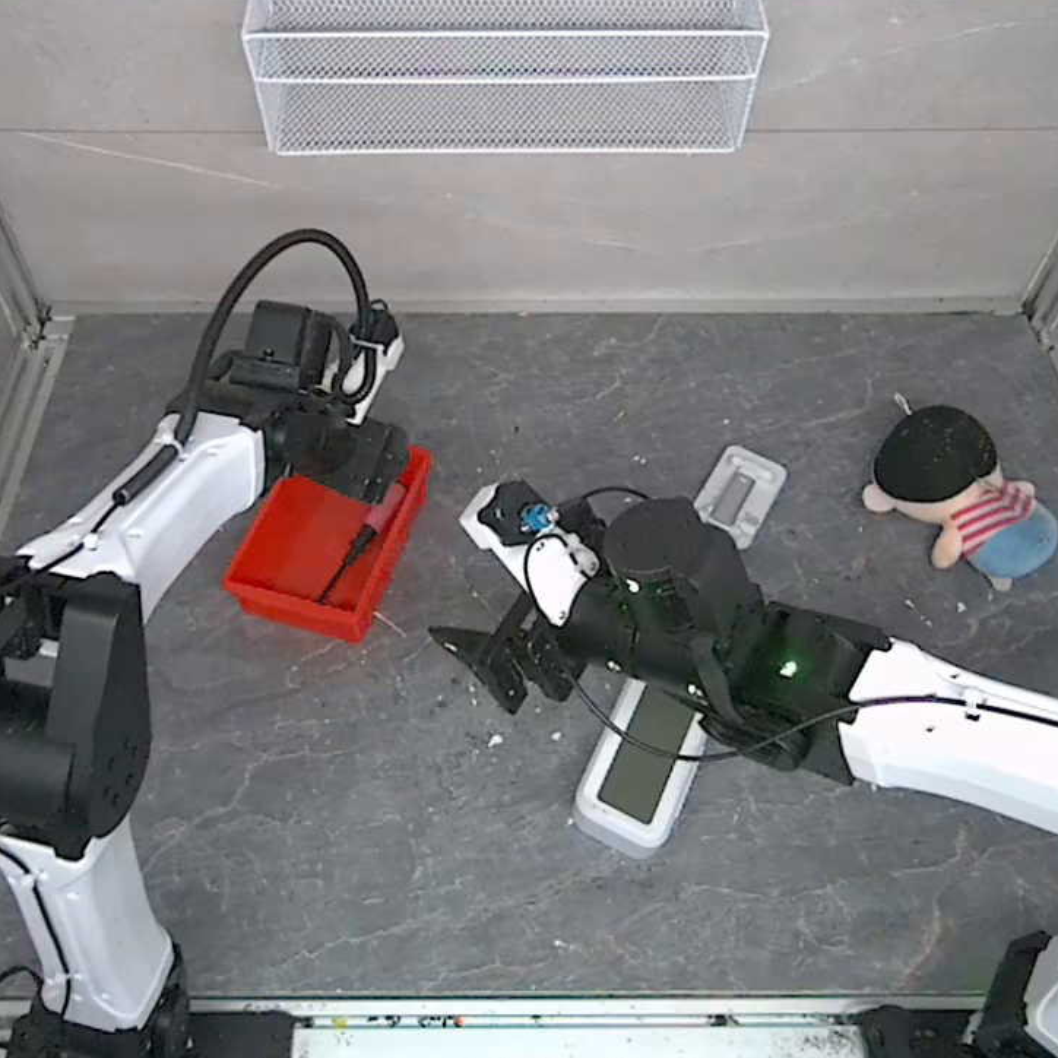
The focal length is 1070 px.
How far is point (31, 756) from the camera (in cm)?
49.6
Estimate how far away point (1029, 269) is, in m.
1.247
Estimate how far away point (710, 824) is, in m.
0.863
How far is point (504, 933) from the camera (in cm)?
81.0
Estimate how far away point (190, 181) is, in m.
1.131
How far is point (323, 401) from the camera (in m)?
0.819
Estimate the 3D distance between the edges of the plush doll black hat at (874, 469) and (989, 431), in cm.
11.0
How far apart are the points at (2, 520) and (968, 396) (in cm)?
102.5
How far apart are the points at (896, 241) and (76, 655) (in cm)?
102.2
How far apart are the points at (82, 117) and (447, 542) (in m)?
0.565
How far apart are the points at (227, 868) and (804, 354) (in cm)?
78.6
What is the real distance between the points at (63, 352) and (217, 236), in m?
0.223
